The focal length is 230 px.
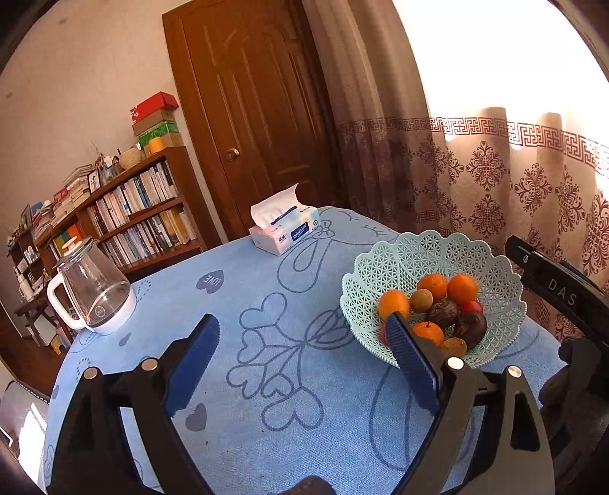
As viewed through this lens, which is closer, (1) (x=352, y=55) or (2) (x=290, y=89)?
(1) (x=352, y=55)

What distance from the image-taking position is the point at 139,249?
47.09 inches

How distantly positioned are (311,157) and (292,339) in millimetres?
1182

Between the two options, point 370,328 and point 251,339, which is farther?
point 251,339

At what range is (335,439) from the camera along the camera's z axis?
157 millimetres

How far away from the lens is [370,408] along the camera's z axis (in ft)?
0.58

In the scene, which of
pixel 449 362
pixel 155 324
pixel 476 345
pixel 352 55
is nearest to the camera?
pixel 449 362

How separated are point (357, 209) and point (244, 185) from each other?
654mm

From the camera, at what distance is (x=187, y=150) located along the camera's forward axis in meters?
1.13

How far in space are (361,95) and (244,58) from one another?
0.75 m

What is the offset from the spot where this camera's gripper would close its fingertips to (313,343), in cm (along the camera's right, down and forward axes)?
(1.3, 7.4, 13.2)

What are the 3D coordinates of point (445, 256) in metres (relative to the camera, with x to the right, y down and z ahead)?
(0.202, 0.008, 0.286)

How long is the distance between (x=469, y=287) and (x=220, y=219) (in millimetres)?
1358

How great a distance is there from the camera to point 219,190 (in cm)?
129.0

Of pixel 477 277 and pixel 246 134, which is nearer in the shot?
pixel 477 277

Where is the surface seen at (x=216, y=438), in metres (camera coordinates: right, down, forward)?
(-0.089, 0.194, 0.172)

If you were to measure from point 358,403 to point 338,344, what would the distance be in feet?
0.26

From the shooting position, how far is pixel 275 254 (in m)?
0.46

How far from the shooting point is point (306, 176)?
1.31 meters

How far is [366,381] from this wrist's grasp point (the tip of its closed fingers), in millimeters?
136

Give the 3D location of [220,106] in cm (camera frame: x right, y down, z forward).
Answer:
(-45.6, -80.6, 106.9)

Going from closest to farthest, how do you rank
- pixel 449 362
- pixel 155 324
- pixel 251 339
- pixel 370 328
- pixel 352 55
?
pixel 449 362 → pixel 370 328 → pixel 251 339 → pixel 155 324 → pixel 352 55

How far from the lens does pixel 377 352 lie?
0.18 meters

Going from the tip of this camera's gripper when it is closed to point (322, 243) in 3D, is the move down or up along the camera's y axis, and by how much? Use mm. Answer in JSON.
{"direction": "up", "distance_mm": 49}

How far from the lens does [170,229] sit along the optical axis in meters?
1.16

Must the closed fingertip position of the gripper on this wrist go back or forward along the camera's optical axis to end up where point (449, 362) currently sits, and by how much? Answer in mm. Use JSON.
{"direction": "back", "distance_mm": 64}

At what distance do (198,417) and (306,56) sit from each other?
1.51m
